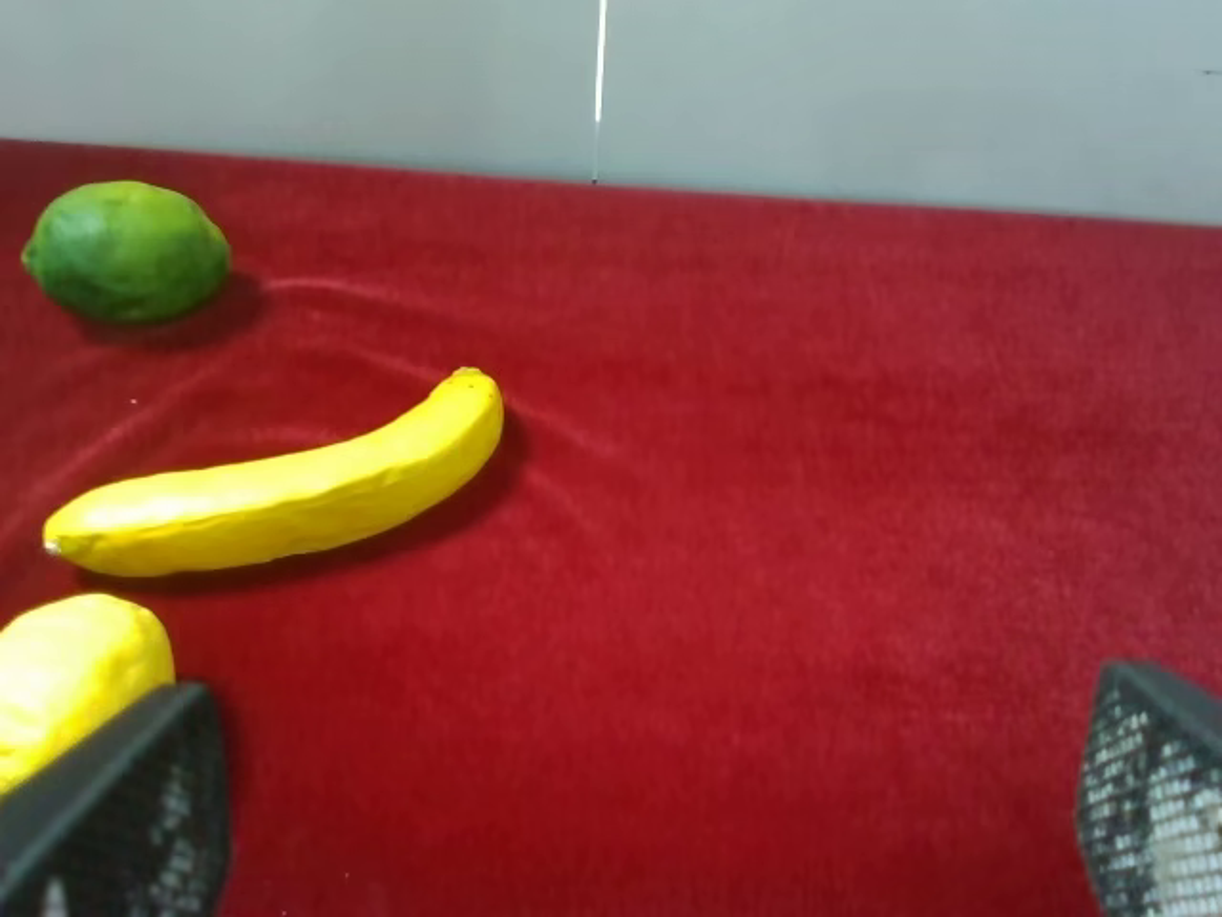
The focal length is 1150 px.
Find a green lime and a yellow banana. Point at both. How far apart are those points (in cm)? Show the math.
Green lime: pixel (125, 251), depth ~ 51.8 cm
Yellow banana: pixel (289, 493), depth ~ 44.2 cm
Difference in the image plane ~ 14.2 cm
Depth difference = 51.8 - 44.2 = 7.6 cm
Straight-line distance = sqrt(difference in the image plane**2 + depth difference**2) = sqrt(14.2**2 + 7.6**2) = 16.1 cm
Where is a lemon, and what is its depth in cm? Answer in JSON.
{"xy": [67, 677], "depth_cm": 35.6}
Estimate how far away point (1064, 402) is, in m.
0.555
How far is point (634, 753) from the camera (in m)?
0.412
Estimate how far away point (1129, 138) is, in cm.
66.3
